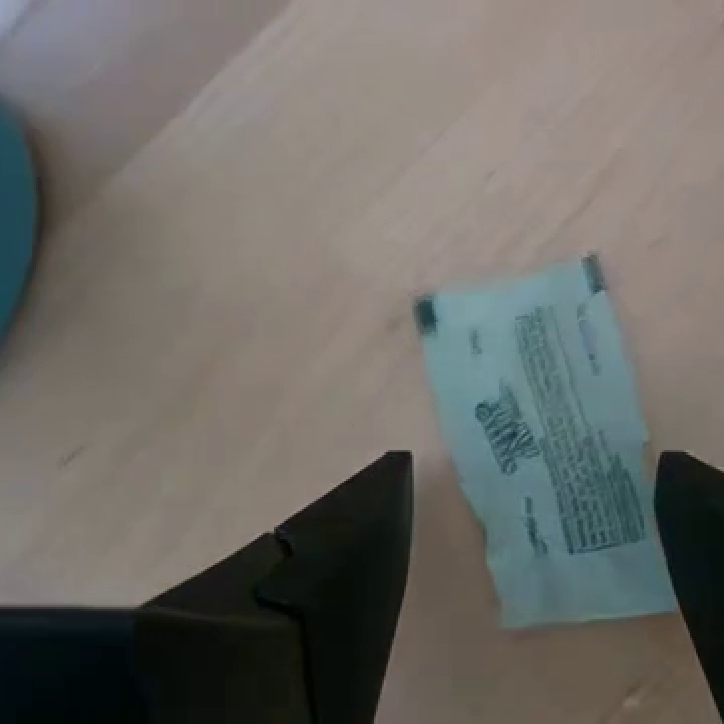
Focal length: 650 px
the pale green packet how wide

1.4 inches

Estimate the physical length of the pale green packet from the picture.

2.5 inches

